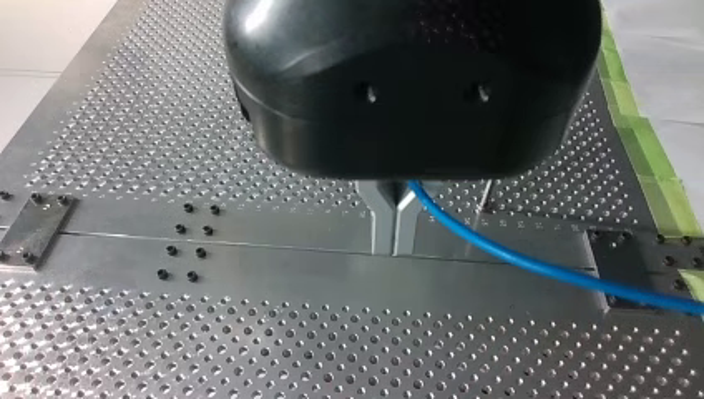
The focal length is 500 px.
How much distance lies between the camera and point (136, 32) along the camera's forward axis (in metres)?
0.812

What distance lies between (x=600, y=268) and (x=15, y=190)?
65.8 cm

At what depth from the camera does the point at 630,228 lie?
57.2cm

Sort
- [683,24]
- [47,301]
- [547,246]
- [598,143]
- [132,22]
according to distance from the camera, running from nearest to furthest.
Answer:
[47,301] → [547,246] → [598,143] → [132,22] → [683,24]

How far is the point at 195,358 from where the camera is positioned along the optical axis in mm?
459

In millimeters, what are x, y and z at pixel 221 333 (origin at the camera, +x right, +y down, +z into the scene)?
(-128, 111, 475)

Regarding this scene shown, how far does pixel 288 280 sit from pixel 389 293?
104mm

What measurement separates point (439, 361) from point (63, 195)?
0.455m

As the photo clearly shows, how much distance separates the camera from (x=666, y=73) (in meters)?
0.787

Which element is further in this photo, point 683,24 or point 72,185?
point 683,24

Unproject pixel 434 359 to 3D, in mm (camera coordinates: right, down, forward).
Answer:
(70, 132, 463)

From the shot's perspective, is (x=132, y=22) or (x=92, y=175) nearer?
(x=92, y=175)

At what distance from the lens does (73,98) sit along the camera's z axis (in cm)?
69.9

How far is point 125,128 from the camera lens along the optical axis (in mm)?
661

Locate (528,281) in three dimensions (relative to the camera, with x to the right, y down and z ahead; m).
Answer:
(0.176, 0.068, 0.522)

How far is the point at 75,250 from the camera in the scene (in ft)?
1.748

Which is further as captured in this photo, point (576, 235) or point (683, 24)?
point (683, 24)

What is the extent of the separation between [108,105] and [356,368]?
0.502 m

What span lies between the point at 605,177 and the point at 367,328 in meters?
0.362

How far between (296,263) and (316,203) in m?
0.087

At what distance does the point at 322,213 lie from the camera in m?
0.575

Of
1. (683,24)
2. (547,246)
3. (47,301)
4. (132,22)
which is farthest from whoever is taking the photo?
(683,24)

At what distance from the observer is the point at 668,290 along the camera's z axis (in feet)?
1.703
